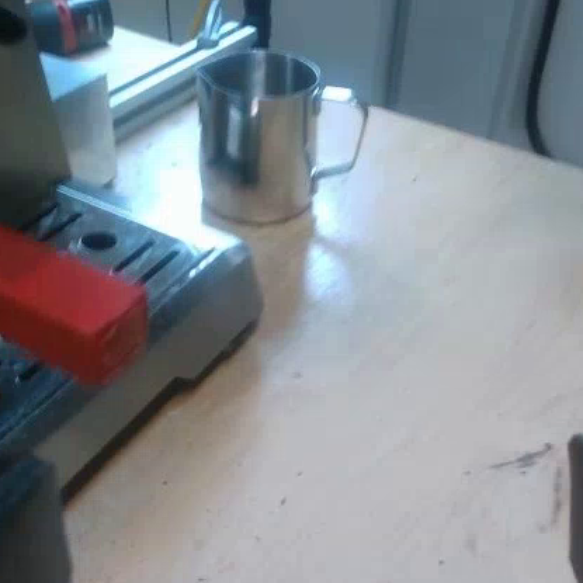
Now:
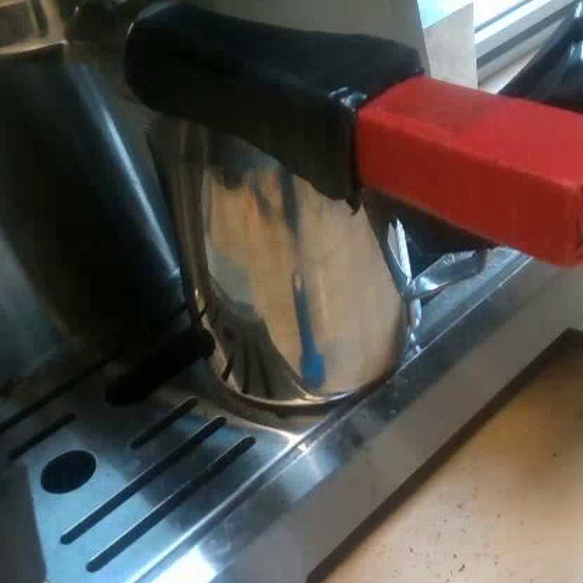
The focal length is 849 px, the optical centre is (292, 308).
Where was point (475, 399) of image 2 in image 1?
[96, 444]
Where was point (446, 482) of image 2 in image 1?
[71, 519]
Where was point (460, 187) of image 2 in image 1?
[13, 323]
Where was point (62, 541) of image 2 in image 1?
out of view
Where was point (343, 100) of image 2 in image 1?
out of view
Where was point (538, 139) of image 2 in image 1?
[69, 291]
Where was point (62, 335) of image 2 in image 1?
out of view
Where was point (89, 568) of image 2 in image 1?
out of view
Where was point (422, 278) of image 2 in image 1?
hidden
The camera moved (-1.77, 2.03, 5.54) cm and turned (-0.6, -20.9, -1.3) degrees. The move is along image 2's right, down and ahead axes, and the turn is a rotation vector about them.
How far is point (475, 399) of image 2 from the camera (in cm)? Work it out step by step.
In image 1: (96, 444)
Lens distortion: small
Without the rotation = (96, 444) rotated by (0.6, 20.9, 1.3) degrees = (407, 432)
Shift in x = 407 - 475 = -68 px
Pixels from centre = 407 - 292 = 115 px
Depth = (focal length · move right - pixels from centre · move ahead) / shift = (849 · (-1.77) - 115 · 5.54) / (-68) = (-1502.73 - 637.1) / (-68) = -2139.83 / (-68) = 31.5 cm
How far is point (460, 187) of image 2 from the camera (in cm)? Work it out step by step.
In image 1: (13, 323)
Lens distortion: small
Without the rotation = (13, 323) rotated by (0.6, 20.9, 1.3) degrees = (332, 311)
Shift in x = 332 - 460 = -128 px
Pixels from centre = 332 - 292 = 40 px
Depth = (focal length · move right - pixels from centre · move ahead) / shift = (849 · (-1.77) - 40 · 5.54) / (-128) = (-1502.73 - 221.6) / (-128) = -1724.33 / (-128) = 13.5 cm
